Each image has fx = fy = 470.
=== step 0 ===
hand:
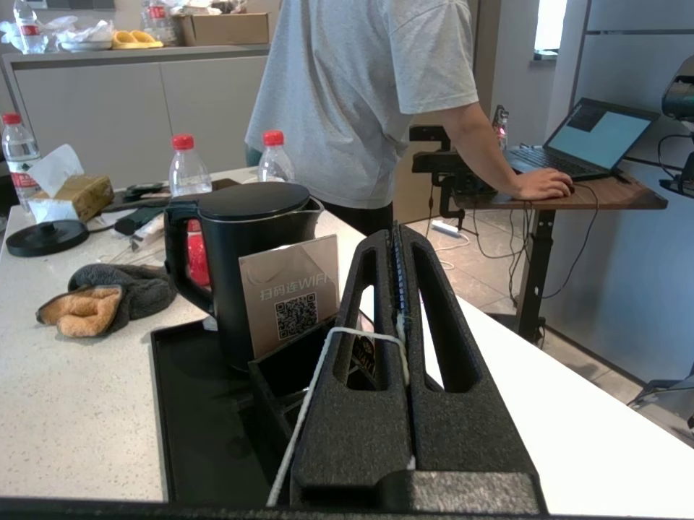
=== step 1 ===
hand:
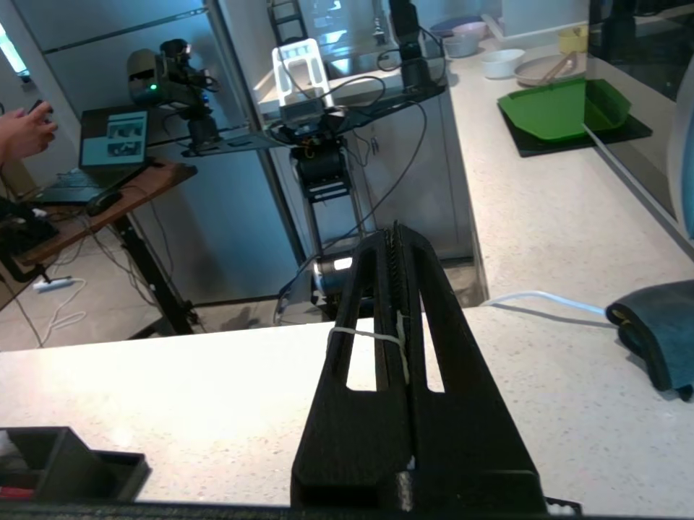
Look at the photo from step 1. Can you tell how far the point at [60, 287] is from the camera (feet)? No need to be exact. 8
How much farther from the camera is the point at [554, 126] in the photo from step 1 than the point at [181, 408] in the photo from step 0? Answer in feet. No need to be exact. 1
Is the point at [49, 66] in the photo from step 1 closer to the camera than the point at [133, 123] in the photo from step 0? yes
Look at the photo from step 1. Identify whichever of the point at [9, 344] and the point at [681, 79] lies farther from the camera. point at [9, 344]
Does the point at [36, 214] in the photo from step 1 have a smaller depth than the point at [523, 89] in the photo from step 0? yes
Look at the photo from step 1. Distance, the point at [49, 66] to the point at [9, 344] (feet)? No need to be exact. 5
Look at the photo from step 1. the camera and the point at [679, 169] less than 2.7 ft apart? yes
